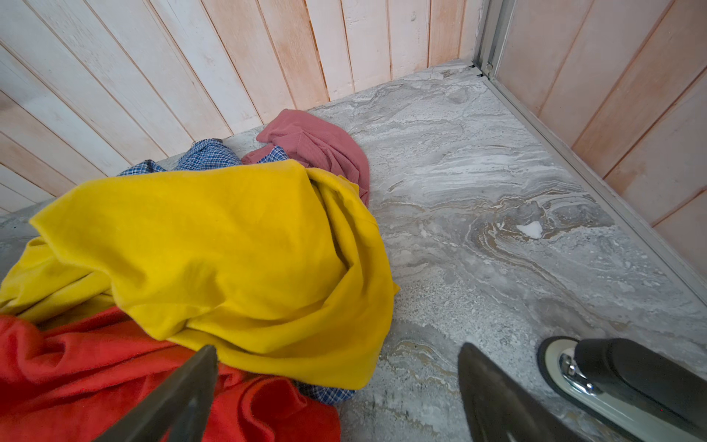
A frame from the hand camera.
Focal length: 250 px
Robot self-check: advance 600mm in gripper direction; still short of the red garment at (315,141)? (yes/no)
No
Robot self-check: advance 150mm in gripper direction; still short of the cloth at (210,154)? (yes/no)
Yes
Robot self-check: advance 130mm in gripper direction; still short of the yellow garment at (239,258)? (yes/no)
No
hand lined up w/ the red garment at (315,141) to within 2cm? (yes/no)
No
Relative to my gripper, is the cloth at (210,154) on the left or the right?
Hmm, left.
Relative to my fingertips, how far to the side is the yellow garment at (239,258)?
Close to 5.6cm left.
